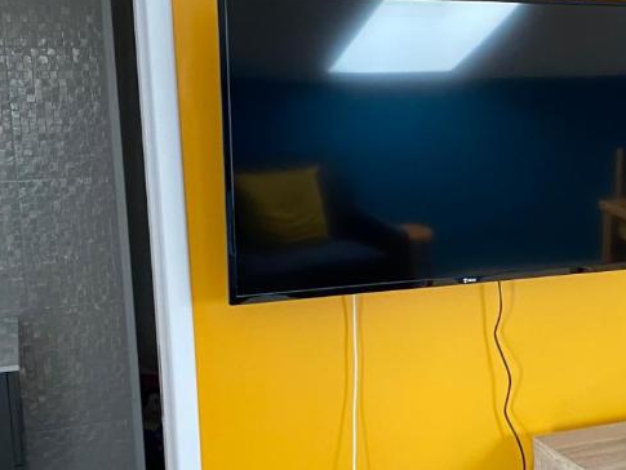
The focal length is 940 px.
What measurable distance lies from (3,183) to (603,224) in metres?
2.28

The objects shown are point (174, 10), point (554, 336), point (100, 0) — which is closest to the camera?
point (174, 10)

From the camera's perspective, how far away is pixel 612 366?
2.00 metres

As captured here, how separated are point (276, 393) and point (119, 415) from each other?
6.34ft

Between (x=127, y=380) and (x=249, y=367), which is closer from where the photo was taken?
(x=249, y=367)

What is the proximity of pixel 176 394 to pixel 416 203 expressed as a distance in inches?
21.7

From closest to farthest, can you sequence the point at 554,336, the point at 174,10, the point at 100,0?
1. the point at 174,10
2. the point at 554,336
3. the point at 100,0

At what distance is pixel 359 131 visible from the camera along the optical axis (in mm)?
1567

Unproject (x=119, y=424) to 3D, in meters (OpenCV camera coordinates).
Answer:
(-0.70, 0.70, 3.58)

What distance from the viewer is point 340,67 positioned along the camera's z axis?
1538 mm

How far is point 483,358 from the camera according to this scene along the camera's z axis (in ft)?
6.26

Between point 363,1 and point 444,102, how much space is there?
22 cm

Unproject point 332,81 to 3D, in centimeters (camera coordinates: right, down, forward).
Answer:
(3, -25, 154)

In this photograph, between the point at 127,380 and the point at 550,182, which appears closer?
the point at 550,182

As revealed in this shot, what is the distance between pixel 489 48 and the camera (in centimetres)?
161

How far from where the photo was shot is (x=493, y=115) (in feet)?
5.40

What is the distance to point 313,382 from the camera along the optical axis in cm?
181

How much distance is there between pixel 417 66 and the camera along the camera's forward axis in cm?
158

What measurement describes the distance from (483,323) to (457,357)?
0.09 m

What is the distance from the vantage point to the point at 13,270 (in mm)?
3452

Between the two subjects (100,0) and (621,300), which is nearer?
(621,300)

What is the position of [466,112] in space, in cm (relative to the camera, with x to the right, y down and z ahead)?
(27, -21, 163)

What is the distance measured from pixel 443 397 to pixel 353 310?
27 centimetres
